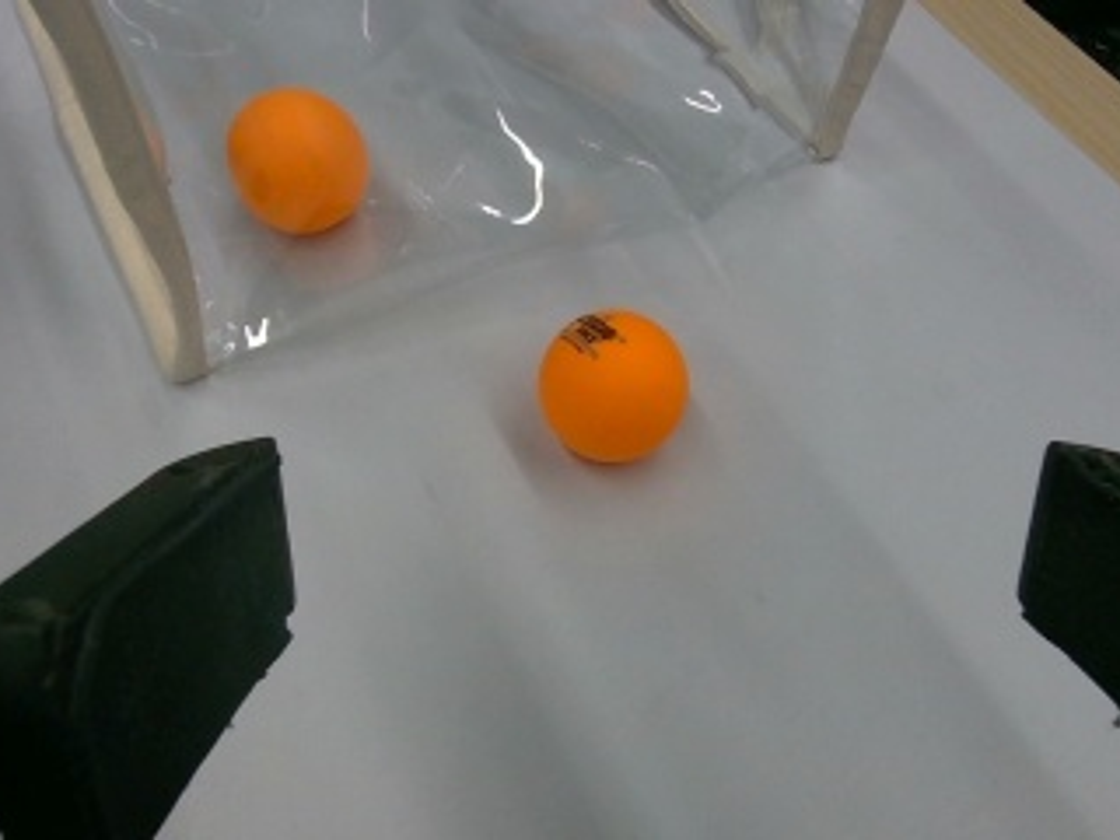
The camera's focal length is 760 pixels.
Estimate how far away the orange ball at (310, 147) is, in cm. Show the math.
Real size ~ 3.8 cm
Edge pixels: (250, 208), (344, 114)
Size in the image = sqrt((344 - 250)**2 + (208 - 114)**2) = 133 px
Depth = focal length * real size / size in the image = 760 * 3.8 / 133 = 21.7 cm
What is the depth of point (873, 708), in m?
0.190
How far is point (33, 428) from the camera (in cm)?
19.6
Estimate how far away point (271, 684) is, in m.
0.175
